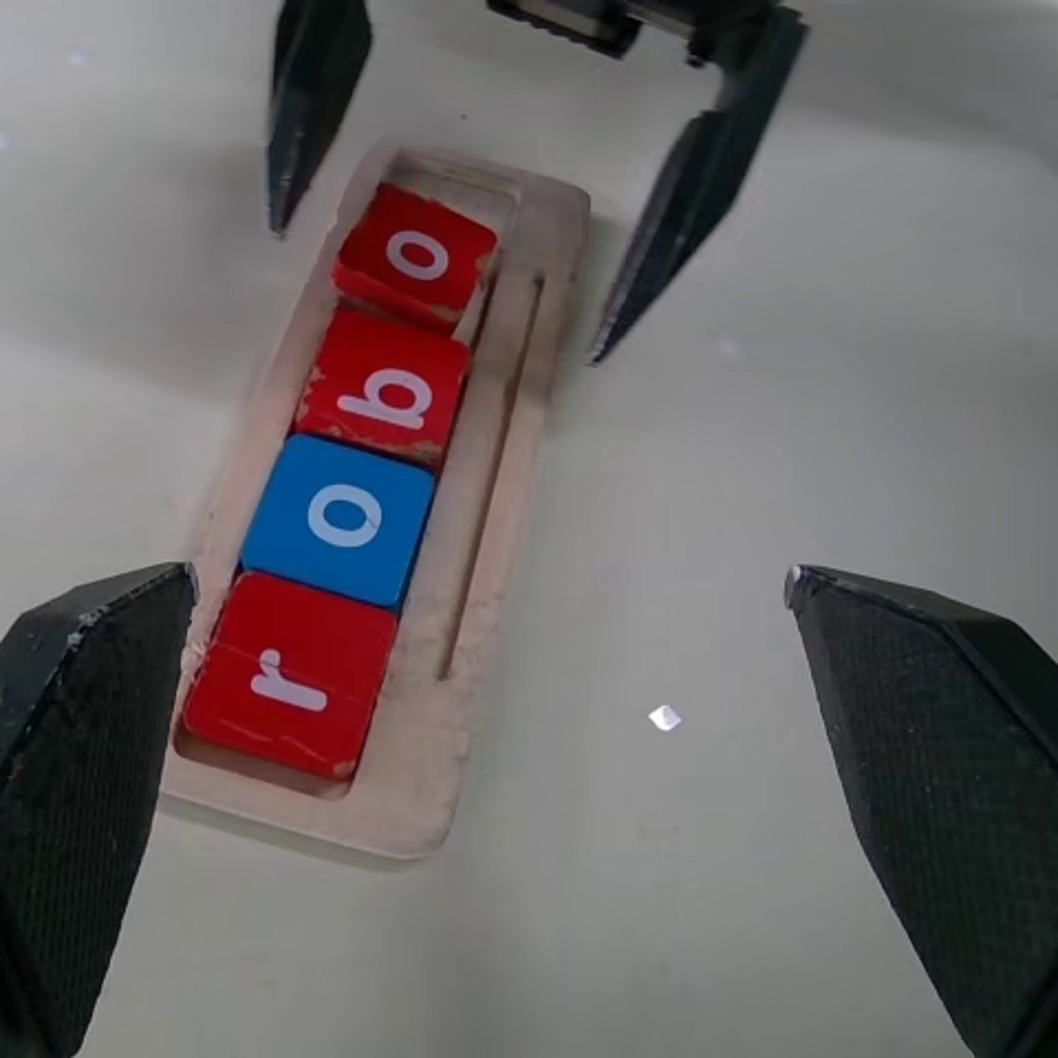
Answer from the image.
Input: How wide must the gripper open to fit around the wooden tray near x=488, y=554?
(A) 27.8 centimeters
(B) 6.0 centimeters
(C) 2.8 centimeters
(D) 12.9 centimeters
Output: (B)
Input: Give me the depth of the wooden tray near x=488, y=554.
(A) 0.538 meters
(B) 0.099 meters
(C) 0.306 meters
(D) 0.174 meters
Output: (D)
